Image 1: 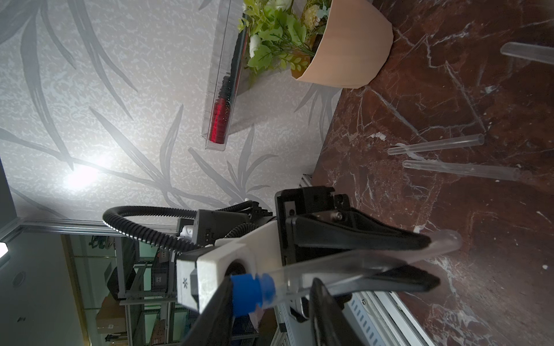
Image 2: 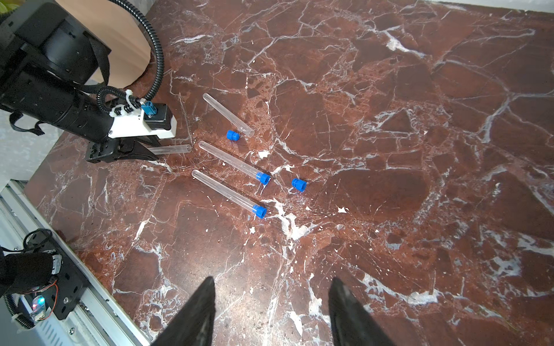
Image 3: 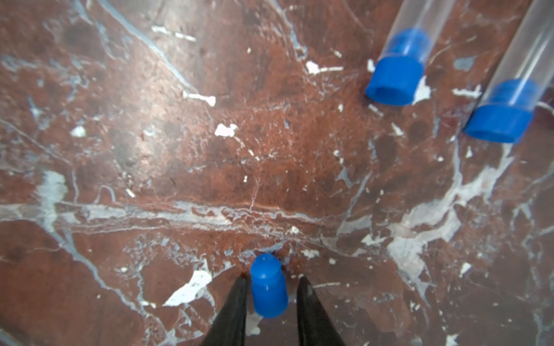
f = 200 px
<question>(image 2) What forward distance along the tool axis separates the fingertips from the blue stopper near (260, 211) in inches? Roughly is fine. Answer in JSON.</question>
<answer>{"answer_in": 7}</answer>
